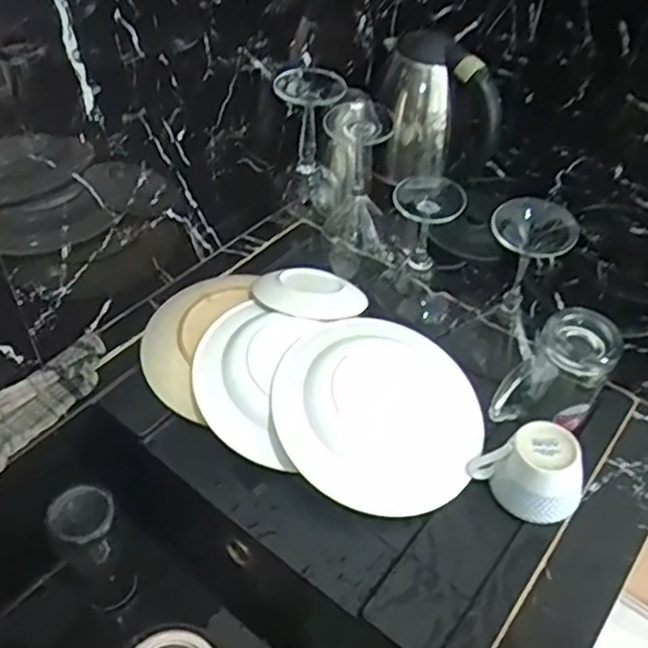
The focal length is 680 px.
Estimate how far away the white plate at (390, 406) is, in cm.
70.6
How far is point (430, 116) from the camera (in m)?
0.936
